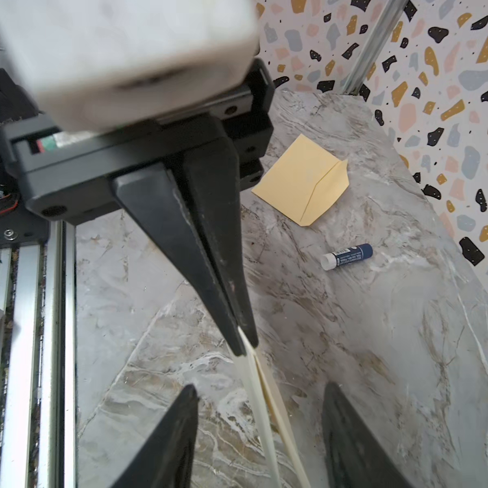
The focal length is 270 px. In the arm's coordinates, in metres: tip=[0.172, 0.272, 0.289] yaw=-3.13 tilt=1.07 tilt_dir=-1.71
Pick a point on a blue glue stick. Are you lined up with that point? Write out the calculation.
Blue glue stick: at (358, 253)
Spot straight below the gripper: (194, 425)
Gap right in the image ≈ 0.246 m
Gap up in the image ≈ 0.234 m
Image right, in the arm's axes = (cos(yaw), sin(yaw)) = (cos(-3.13), sin(-3.13)) = (-1.000, -0.012)
Image up, in the arm's axes = (-sin(yaw), cos(yaw)) = (0.012, -1.000)
Move = gap right × image right + gap up × image up = 0.246 × (-1.000, -0.012) + 0.234 × (0.012, -1.000) = (-0.243, -0.237) m
New position = tip + move = (0.172, 0.272) + (-0.243, -0.237) = (-0.071, 0.035) m
Length of the move = √((-0.243)² + (-0.237)²) = 0.339 m
Lined up (within 0.02 m)? 0.339 ≥ 0.02, so no
